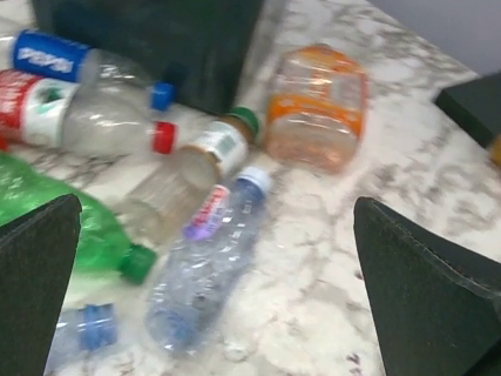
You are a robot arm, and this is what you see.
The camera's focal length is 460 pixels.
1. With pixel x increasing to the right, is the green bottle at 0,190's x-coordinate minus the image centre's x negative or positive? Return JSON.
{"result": "negative"}
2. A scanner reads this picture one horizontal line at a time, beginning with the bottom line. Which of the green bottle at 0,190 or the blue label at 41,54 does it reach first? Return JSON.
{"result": "the green bottle"}
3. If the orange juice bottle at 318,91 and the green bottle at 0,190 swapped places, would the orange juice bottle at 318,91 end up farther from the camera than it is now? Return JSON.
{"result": "no"}
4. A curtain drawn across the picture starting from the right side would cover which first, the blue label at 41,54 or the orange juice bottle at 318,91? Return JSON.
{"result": "the orange juice bottle"}
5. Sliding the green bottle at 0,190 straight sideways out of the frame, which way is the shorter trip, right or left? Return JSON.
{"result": "left"}
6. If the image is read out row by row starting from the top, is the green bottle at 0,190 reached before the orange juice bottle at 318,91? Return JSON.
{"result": "no"}
